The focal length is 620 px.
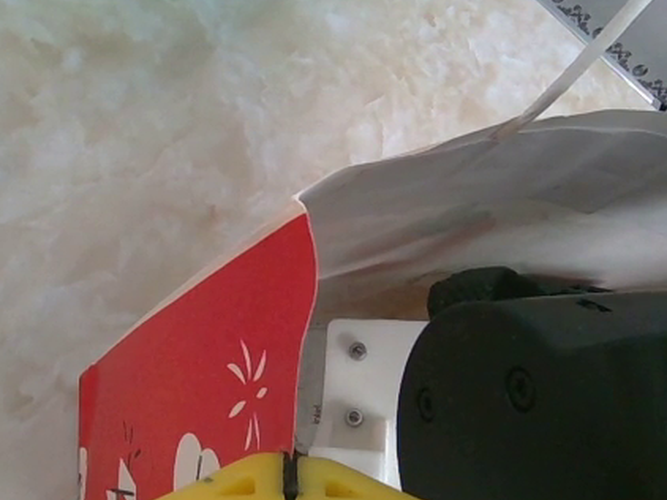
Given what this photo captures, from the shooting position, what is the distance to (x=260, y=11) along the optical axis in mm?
454

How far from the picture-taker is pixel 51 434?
0.310 metres

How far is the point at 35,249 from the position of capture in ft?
1.100

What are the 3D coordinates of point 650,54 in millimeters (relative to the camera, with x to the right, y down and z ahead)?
(329, -203, 673)

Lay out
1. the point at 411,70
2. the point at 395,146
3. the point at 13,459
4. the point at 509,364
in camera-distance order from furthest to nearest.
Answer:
the point at 411,70, the point at 395,146, the point at 13,459, the point at 509,364

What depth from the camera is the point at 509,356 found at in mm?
95

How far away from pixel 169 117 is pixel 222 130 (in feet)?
0.115

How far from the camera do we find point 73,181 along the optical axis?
1.170 feet

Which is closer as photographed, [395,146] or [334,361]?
[334,361]

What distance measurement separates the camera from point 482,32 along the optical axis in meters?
0.549

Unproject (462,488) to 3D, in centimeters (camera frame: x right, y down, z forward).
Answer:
(2.2, 4.1, 10.7)

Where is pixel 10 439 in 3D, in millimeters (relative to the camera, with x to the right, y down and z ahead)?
(-164, 96, 301)

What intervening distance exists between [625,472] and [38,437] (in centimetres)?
30.8

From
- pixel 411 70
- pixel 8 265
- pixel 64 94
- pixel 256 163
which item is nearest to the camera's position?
pixel 8 265

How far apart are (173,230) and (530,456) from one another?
31.3 centimetres

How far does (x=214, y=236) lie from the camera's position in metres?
0.384

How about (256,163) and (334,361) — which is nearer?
(334,361)

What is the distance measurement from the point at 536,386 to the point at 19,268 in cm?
31.3

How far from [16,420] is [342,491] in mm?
284

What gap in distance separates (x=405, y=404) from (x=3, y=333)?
26.8 centimetres

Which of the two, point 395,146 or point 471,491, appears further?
point 395,146

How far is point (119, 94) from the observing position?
386mm

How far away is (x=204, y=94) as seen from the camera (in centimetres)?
41.3
